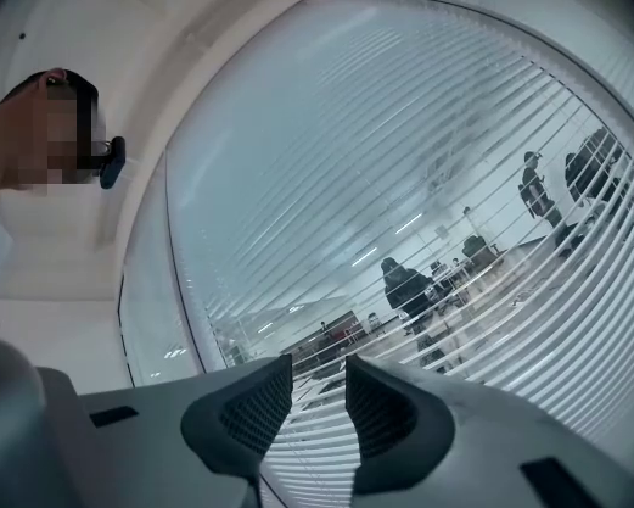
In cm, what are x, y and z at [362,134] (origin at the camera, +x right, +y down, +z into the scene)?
(7.2, -19.0, 26.2)

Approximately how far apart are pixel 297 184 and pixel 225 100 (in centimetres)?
52.3

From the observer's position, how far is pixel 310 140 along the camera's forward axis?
0.985 ft

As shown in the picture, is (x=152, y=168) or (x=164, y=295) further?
(x=152, y=168)

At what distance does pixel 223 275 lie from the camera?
0.365 meters

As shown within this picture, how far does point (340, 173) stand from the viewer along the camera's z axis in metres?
0.274

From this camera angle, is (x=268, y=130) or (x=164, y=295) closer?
(x=268, y=130)

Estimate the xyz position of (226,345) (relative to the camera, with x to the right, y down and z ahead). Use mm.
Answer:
(-193, 195, 344)

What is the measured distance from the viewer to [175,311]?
44.5 centimetres

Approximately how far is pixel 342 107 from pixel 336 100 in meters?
0.026

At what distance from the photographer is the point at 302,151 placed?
12.05 inches

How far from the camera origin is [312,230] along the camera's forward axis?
290 mm

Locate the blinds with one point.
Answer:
(431, 196)

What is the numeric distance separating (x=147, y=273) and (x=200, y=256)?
1.637ft

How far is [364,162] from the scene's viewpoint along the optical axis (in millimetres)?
262

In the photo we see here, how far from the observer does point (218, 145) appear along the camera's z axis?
17.68 inches

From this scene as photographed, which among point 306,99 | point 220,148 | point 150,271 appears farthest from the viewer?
point 150,271

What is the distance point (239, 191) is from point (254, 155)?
87mm
